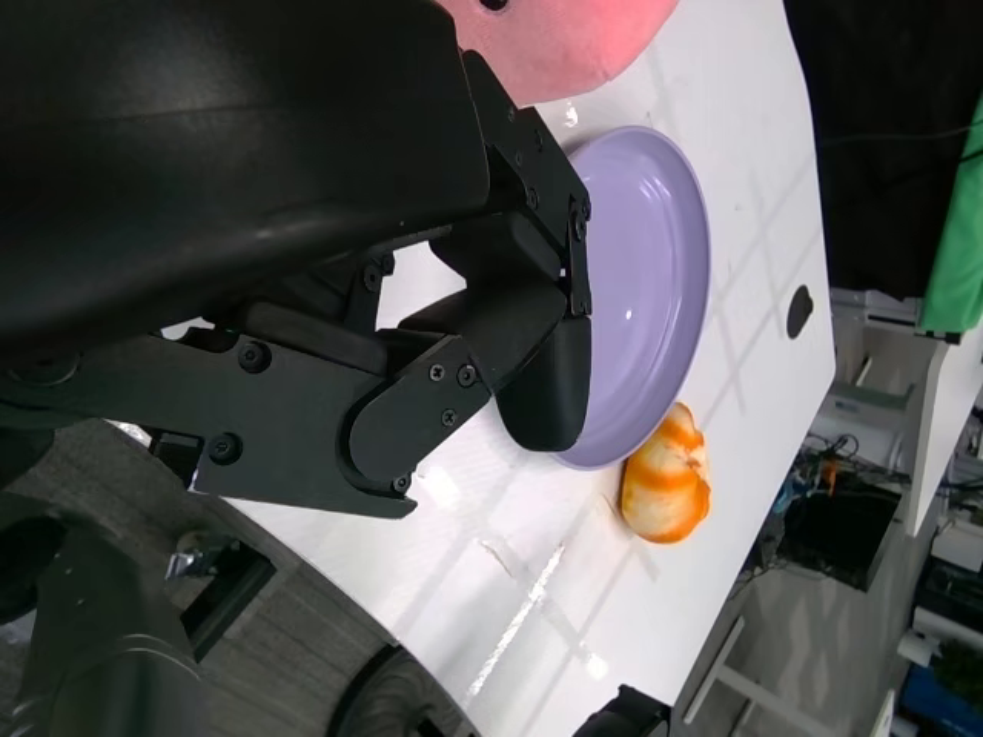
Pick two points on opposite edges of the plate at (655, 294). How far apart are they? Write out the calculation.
Physical size ≈ 20.5 cm
Edge pixels: (630, 454), (643, 126)
Size in the image = √((643 − 630)² + (454 − 126)²) = 328 px
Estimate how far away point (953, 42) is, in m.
0.692
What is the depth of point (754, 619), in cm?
299.8
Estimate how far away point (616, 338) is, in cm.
40.7
